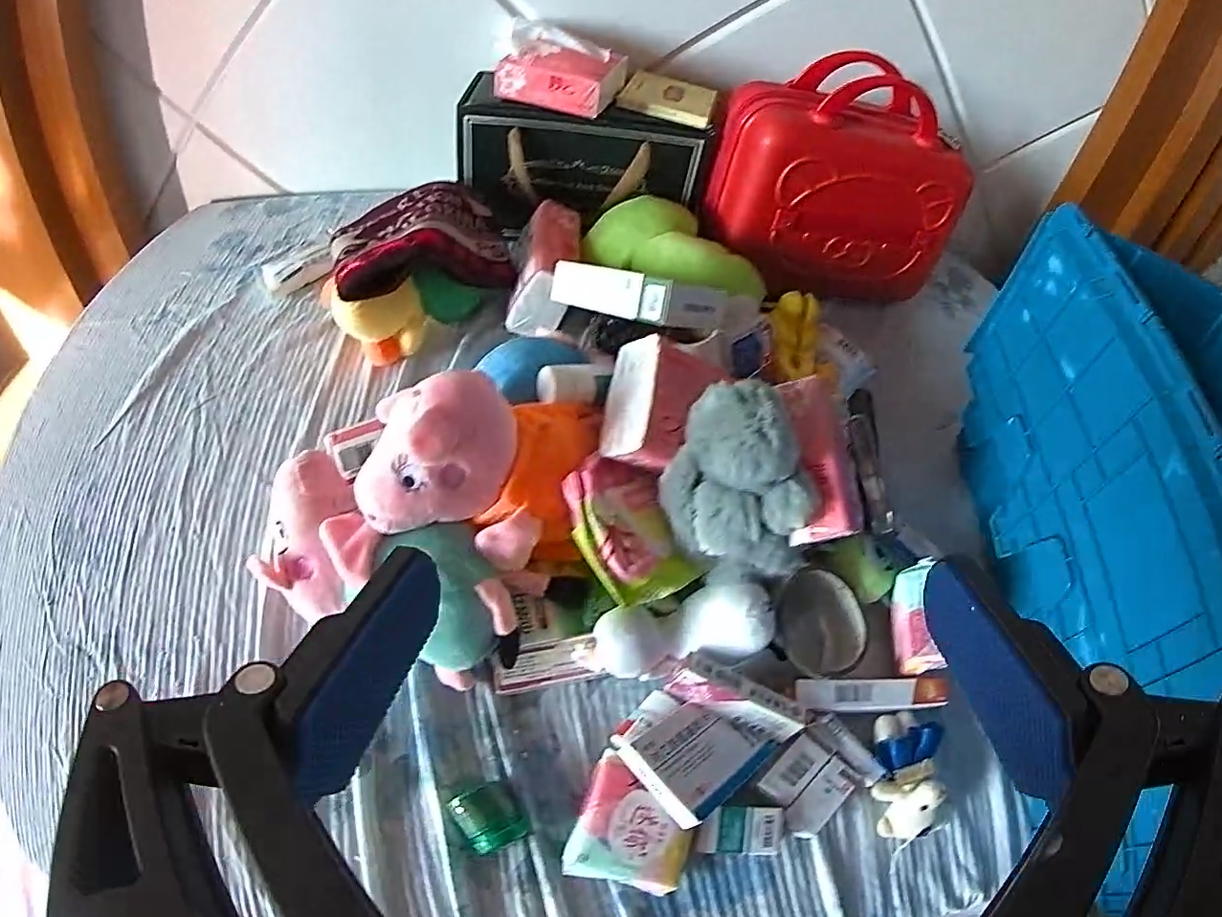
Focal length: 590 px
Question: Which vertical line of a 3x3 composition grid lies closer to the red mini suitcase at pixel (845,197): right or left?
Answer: right

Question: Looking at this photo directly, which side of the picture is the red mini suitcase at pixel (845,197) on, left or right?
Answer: right

